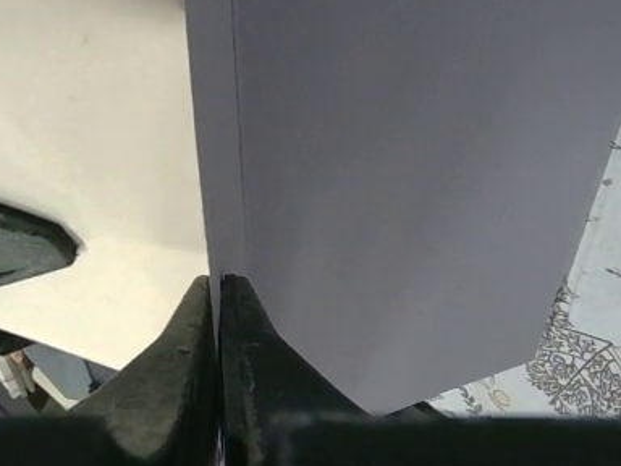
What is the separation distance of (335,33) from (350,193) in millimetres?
40

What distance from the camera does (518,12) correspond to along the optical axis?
0.514ft

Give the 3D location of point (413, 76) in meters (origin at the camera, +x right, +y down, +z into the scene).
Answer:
(0.022, -0.034, 0.152)

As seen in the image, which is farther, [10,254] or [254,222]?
[10,254]

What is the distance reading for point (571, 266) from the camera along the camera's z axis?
0.793 ft

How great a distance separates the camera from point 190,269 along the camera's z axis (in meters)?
0.174

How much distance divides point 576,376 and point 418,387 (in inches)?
2.77

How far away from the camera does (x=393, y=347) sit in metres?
0.208

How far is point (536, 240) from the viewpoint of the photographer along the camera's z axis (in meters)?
0.220

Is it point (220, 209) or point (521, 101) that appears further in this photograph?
point (521, 101)

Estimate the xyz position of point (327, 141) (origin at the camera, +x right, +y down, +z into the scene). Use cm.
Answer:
(0.3, -1.9, 14.9)

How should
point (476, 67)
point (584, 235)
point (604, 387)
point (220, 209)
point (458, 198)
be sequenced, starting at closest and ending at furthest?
1. point (220, 209)
2. point (476, 67)
3. point (458, 198)
4. point (584, 235)
5. point (604, 387)

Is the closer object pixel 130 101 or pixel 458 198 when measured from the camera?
pixel 130 101

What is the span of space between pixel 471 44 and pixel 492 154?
3.5 centimetres

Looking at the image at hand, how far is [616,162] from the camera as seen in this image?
0.212 meters

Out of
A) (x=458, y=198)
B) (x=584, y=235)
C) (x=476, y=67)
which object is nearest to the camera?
(x=476, y=67)

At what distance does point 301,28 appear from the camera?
13.0cm

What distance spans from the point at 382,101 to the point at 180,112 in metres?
0.043

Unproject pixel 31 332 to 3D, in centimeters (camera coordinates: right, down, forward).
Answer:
(-8.3, 3.0, 20.0)

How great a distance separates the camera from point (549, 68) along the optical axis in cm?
17.3

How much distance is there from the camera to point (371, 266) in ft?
0.589

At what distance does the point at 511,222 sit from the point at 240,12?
4.53 inches
